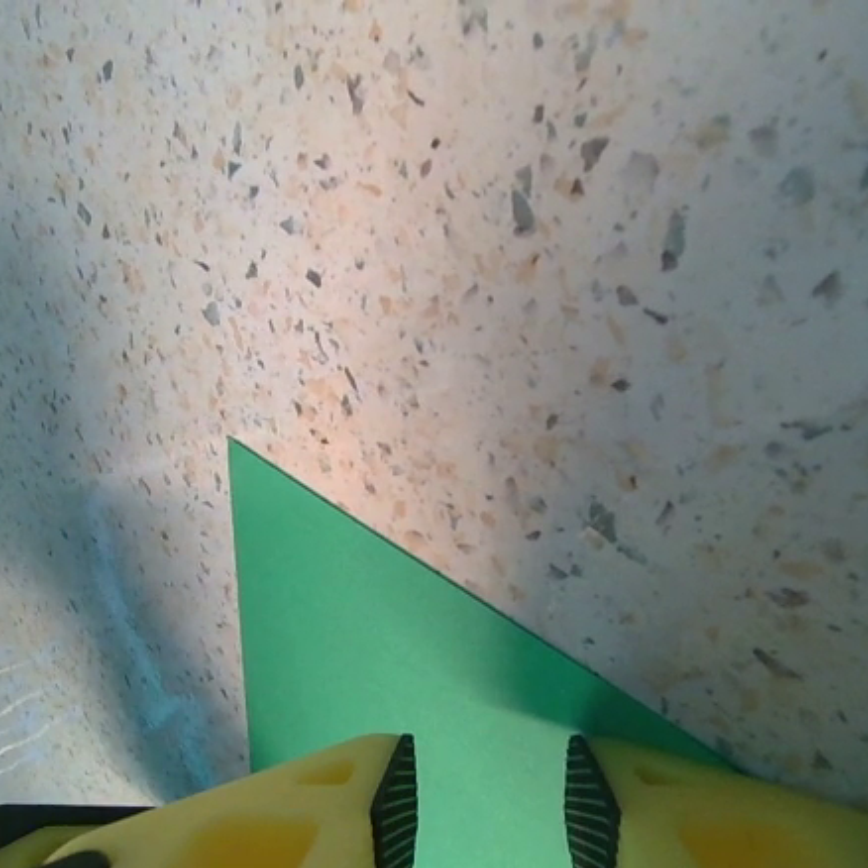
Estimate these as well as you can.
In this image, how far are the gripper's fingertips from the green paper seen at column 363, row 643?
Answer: Close to 3.4 centimeters.
